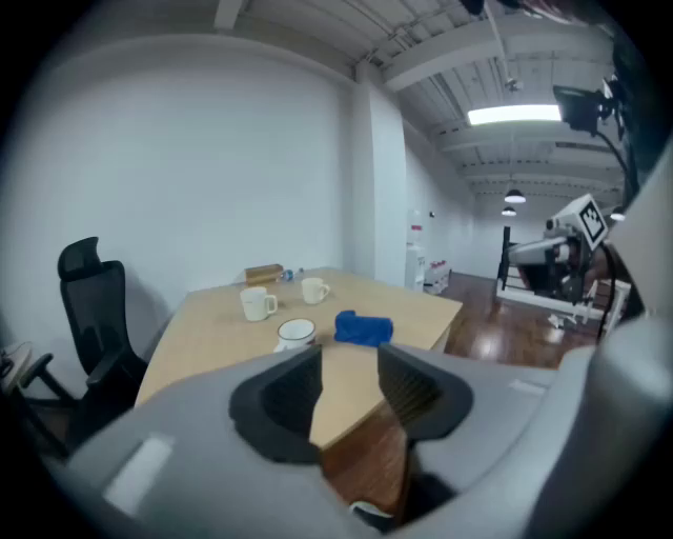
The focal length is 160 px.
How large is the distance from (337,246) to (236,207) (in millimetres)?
810

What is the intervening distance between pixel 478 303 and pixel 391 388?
2.942 metres

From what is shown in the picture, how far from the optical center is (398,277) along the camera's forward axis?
61.28 inches

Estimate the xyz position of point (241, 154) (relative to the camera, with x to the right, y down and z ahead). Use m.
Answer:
(-0.611, -0.696, 0.756)

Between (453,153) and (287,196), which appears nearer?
(287,196)

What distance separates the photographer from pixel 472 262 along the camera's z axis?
3.996 meters

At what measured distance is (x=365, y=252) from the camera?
4.427ft

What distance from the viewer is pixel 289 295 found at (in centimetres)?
64.8

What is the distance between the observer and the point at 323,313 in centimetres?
50.0

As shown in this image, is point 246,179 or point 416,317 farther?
point 246,179

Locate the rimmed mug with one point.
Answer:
(296,334)

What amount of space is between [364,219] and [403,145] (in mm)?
920

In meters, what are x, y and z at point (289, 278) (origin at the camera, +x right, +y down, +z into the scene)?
(-0.291, 0.063, 0.875)

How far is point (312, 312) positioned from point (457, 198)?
4.410 metres

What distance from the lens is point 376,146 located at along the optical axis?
3.631 ft

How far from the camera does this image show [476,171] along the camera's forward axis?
2.789 m

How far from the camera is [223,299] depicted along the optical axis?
56.5 centimetres

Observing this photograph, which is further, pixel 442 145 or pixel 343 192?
pixel 442 145
